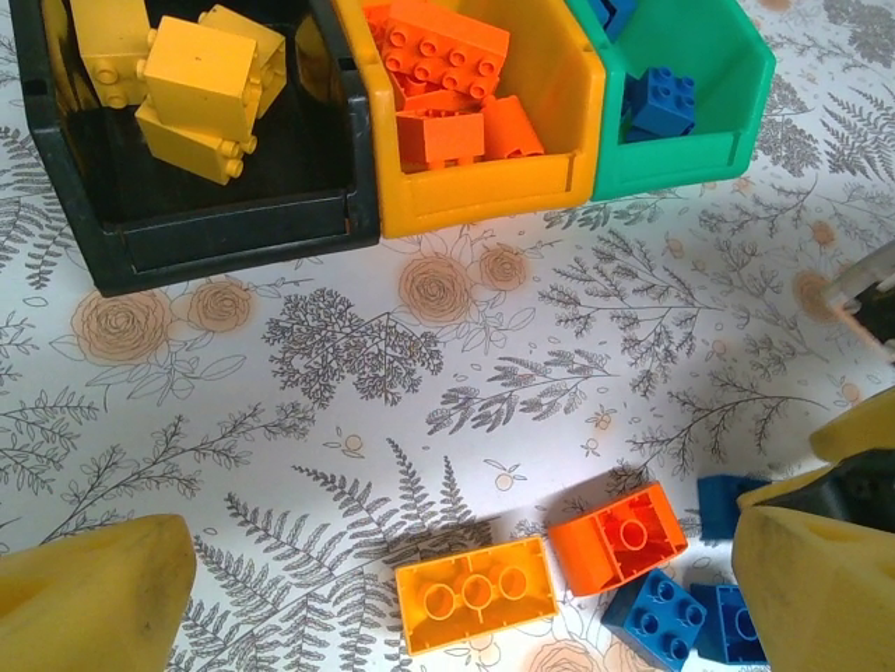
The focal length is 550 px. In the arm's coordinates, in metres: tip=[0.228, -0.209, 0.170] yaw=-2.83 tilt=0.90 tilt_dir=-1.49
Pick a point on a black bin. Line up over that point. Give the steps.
Black bin: at (154, 224)
Where the gripper would land: (360, 562)
Gap right in the picture ≈ -0.094 m
Gap up in the picture ≈ 0.123 m
Picture right, in the arm's axes = (cos(yaw), sin(yaw)) = (cos(-2.83), sin(-2.83)) = (-0.952, -0.307)
Picture up, in the arm's axes = (-sin(yaw), cos(yaw)) = (0.307, -0.952)
Move = gap right × picture right + gap up × picture up = -0.094 × (-0.952, -0.307) + 0.123 × (0.307, -0.952) = (0.127, -0.088) m
Goal = tip + move = (0.228, -0.209) + (0.127, -0.088) = (0.355, -0.297) m
Distance to move = √(0.127² + (-0.088)²) = 0.155 m
Lined up already (within 0.02 m)? 0.155 ≥ 0.02, so no
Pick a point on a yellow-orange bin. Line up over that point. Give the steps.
Yellow-orange bin: at (554, 70)
Where the gripper would land: (360, 562)
Gap right in the picture ≈ 0.080 m
Gap up in the picture ≈ 0.235 m
Picture right, in the arm's axes = (cos(yaw), sin(yaw)) = (cos(-2.83), sin(-2.83)) = (-0.952, -0.307)
Picture up, in the arm's axes = (-sin(yaw), cos(yaw)) = (0.307, -0.952)
Move = gap right × picture right + gap up × picture up = 0.080 × (-0.952, -0.307) + 0.235 × (0.307, -0.952) = (-0.004, -0.248) m
Goal = tip + move = (0.228, -0.209) + (-0.004, -0.248) = (0.224, -0.457) m
Distance to move = √((-0.004)² + (-0.248)²) = 0.248 m
Lined up already (within 0.02 m)? 0.248 ≥ 0.02, so no
